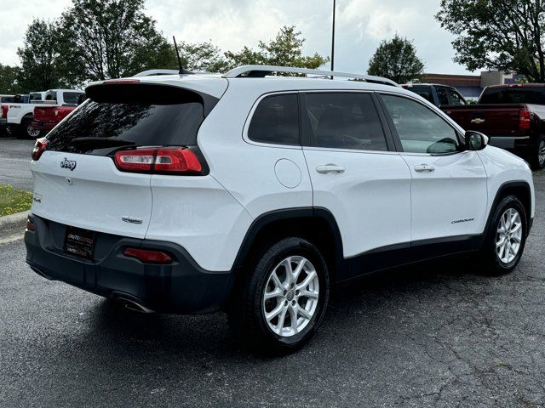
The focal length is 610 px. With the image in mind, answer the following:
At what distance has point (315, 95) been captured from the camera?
4098mm

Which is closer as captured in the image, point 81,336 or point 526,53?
point 81,336

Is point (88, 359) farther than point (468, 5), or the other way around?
point (468, 5)

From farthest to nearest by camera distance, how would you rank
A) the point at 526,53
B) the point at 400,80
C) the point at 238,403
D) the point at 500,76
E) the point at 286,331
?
the point at 500,76 → the point at 400,80 → the point at 526,53 → the point at 286,331 → the point at 238,403

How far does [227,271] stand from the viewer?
3402mm

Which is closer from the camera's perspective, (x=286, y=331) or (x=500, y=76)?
(x=286, y=331)

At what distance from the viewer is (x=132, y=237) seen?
3.31 m

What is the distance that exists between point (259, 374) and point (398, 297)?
6.05ft

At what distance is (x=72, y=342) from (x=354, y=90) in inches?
102

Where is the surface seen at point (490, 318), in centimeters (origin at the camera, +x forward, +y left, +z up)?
(449, -161, -85)

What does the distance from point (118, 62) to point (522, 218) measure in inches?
1496

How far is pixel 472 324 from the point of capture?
4.36 metres

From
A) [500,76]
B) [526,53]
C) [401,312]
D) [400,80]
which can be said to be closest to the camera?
[401,312]

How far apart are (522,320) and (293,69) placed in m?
2.46

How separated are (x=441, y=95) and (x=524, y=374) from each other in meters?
14.1

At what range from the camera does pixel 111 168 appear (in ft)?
11.1

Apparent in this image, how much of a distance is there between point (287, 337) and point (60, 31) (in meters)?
41.4

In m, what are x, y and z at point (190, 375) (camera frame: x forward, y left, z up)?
(3.53, 0.48, -0.99)

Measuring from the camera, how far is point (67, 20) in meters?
39.8

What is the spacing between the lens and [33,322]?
432cm

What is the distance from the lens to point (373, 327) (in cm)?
429

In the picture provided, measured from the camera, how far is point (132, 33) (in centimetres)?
4075

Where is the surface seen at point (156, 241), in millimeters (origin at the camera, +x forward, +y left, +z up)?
(3252, 621, -202)
